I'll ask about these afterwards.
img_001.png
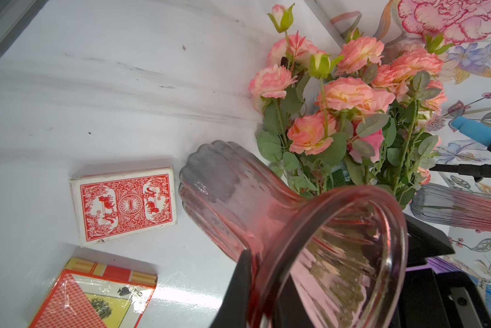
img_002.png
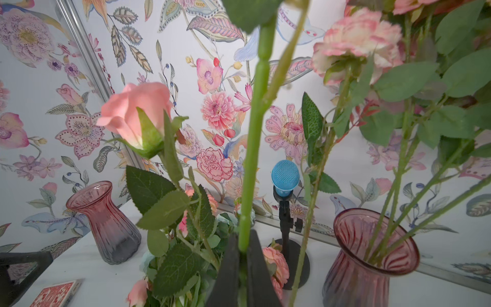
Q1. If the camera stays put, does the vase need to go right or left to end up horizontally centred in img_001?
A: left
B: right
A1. A

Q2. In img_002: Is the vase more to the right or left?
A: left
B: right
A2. A

